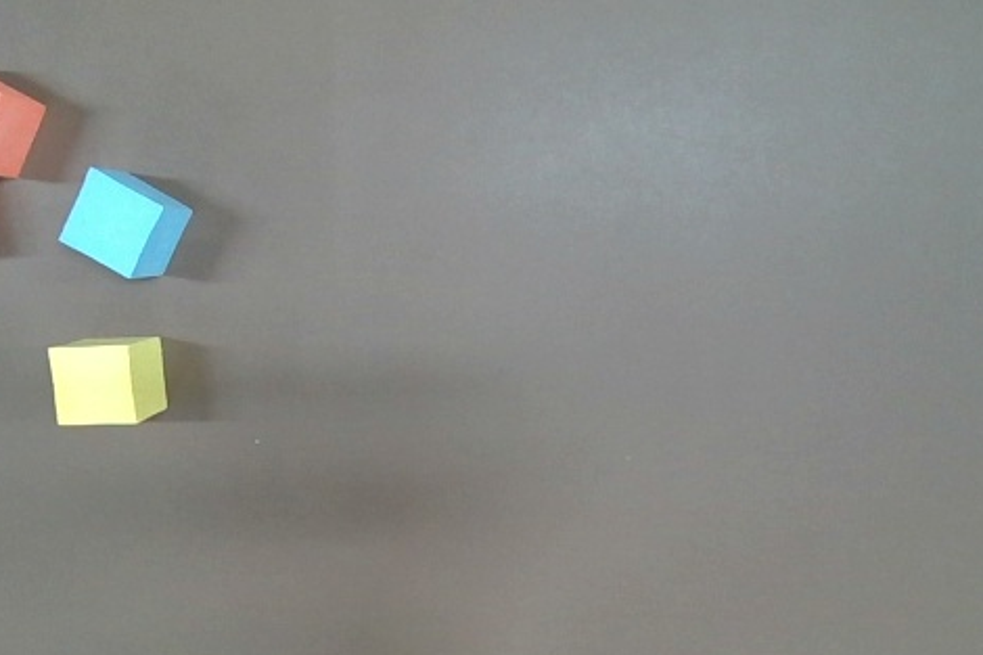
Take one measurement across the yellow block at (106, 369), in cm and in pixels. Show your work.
Actual size ~ 6.3 cm
Edge pixels: (105, 340), (110, 424)
Apparent size = sqrt((110 - 105)**2 + (424 - 340)**2) = 84 px
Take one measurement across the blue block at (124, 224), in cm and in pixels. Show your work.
Actual size ~ 6.6 cm
Edge pixels: (105, 264), (145, 184)
Apparent size = sqrt((145 - 105)**2 + (264 - 184)**2) = 89 px
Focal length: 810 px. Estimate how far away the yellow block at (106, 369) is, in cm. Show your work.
Distance from the camera = focal length * actual size / apparent size = 810 * 6.3 / 84 = 60.8 cm
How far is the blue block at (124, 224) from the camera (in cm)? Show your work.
Distance from the camera = focal length * actual size / apparent size = 810 * 6.6 / 89 = 60.1 cm
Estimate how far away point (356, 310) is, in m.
0.649
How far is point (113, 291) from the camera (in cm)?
65.1
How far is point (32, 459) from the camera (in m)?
0.680
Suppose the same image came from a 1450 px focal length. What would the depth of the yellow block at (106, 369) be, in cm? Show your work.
Distance from the camera = focal length * actual size / apparent size = 1450 * 6.3 / 84 = 108.8 cm
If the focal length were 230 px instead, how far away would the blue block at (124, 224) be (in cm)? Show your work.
Distance from the camera = focal length * actual size / apparent size = 230 * 6.6 / 89 = 17.1 cm
